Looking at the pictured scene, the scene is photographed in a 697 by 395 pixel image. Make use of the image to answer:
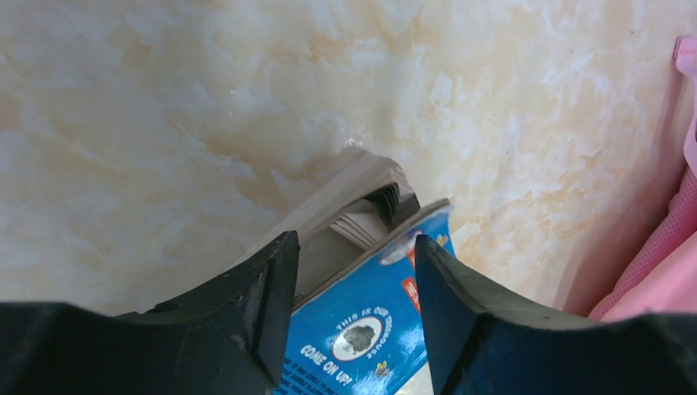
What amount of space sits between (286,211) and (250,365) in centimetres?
10.4

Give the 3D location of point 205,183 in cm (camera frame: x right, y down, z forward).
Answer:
(-6.6, -0.6, 15.8)

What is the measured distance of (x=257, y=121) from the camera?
16.1 cm

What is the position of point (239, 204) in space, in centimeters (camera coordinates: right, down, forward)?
(-5.4, 0.3, 16.7)

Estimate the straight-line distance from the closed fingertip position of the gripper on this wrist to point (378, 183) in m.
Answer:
0.04

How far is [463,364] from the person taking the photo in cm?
7.5

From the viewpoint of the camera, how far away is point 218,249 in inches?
6.63

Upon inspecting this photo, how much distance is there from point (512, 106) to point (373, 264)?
0.14 meters

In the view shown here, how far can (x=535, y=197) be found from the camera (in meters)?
0.26

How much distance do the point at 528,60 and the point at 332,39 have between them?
0.13 m

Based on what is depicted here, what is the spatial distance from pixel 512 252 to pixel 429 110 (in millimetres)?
134

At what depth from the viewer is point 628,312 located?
28.6cm

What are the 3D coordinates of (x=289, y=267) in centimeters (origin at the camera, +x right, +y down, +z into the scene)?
(-2.2, 2.4, 12.4)

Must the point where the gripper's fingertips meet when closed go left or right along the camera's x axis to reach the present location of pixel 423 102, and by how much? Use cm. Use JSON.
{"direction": "right", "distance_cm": 3.8}

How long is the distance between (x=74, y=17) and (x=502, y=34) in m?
0.20

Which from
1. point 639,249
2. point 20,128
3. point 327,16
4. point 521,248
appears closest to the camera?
point 20,128

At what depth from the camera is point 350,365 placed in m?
0.18

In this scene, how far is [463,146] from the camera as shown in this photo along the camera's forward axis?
21.6 cm

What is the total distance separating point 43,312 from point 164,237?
0.443 ft

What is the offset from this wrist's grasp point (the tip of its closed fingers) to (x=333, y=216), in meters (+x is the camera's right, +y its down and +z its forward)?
(-0.010, -0.010, 0.023)

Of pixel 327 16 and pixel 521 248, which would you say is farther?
pixel 521 248

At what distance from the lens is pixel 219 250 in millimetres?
169

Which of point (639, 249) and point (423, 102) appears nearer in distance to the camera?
point (423, 102)

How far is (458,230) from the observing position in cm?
23.3

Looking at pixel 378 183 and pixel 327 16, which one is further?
pixel 378 183

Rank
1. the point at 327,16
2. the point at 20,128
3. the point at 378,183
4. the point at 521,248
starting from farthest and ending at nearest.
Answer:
1. the point at 521,248
2. the point at 378,183
3. the point at 327,16
4. the point at 20,128

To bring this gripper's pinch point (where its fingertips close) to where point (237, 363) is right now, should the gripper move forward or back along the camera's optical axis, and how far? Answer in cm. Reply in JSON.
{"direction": "back", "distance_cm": 7.8}
